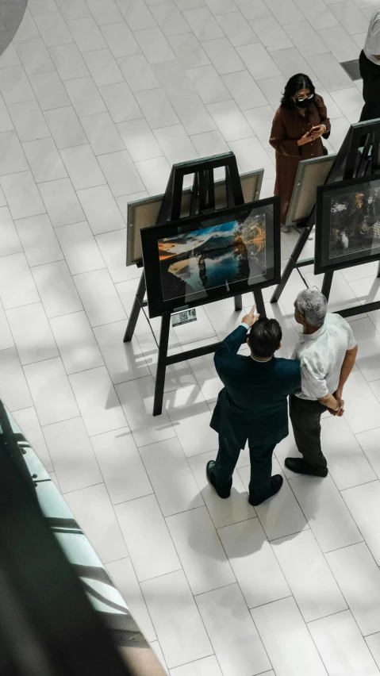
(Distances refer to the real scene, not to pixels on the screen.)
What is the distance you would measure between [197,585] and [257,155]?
4.00m

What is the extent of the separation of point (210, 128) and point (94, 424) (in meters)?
3.32

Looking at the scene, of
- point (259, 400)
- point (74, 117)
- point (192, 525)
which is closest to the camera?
point (259, 400)

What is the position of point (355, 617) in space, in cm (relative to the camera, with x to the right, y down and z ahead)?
(95, 161, 443)

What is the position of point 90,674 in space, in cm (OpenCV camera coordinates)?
(-35, 116, 267)

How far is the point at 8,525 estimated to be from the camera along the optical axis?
3283 mm

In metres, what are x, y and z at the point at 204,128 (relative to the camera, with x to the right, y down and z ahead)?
(0.13, -1.96, 7.21)

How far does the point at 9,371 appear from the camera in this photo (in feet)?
18.0

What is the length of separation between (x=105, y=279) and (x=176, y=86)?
2601 millimetres

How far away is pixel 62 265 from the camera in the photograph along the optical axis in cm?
615

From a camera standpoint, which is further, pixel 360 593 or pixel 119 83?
pixel 119 83

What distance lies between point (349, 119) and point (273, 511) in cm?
411

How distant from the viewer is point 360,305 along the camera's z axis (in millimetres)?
5473

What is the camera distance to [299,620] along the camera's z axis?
441cm

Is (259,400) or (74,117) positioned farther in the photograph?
(74,117)

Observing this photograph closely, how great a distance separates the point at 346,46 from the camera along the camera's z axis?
8047mm

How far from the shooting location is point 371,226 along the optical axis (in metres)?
5.08

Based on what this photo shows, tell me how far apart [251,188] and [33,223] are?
94.0 inches

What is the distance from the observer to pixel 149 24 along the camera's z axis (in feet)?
27.0

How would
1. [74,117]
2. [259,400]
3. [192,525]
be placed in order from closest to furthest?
[259,400]
[192,525]
[74,117]

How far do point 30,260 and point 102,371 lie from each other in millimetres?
1271

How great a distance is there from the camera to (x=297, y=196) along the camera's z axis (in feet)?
16.5

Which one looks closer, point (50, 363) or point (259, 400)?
point (259, 400)
